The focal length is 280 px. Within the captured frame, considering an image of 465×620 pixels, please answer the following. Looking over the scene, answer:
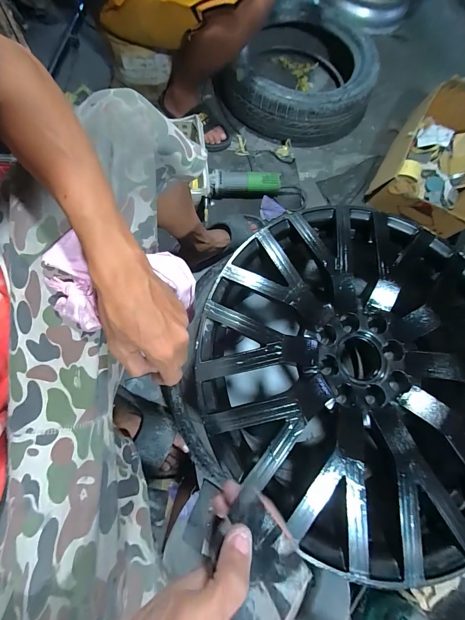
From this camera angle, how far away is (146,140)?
29.3cm

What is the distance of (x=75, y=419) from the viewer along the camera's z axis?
316 millimetres

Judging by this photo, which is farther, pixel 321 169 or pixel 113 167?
pixel 321 169

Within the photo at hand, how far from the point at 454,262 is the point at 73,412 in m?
0.564

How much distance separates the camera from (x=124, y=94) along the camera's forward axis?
288 millimetres

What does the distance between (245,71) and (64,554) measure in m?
1.050

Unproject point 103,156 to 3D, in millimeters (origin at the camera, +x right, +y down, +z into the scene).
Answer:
(-145, -174, 284)

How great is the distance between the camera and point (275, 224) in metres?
0.420

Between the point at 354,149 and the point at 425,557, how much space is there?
101.5 cm

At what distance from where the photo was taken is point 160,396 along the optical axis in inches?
27.63

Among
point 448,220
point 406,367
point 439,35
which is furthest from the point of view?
point 439,35

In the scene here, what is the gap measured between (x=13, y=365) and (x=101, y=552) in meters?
0.196

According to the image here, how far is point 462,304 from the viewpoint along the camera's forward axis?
43.0 cm

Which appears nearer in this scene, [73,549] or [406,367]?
[73,549]

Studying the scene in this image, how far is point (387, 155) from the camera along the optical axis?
823mm

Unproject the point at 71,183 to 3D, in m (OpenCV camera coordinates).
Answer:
(-0.152, -0.122, 0.243)

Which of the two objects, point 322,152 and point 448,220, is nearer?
point 448,220

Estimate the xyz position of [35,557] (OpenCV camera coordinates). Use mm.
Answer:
(-174, 208, 283)

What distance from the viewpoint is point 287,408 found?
37.7cm

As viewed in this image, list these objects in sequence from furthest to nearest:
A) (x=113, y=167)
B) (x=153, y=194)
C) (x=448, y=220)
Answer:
(x=448, y=220) → (x=153, y=194) → (x=113, y=167)

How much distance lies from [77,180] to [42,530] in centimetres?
32.1

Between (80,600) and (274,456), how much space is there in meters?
0.212

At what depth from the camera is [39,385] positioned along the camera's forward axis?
302 millimetres
